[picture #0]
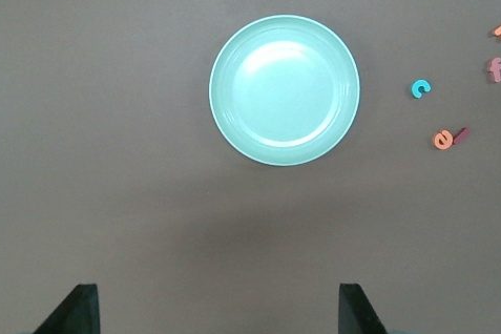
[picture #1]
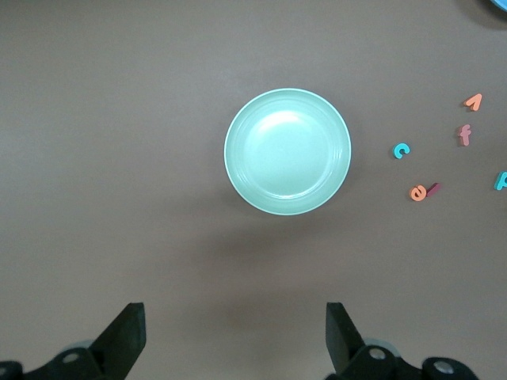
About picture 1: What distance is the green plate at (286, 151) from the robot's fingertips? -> 35.6 centimeters.
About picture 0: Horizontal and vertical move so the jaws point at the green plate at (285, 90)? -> Right: 6.2 centimeters, up: 9.3 centimeters.
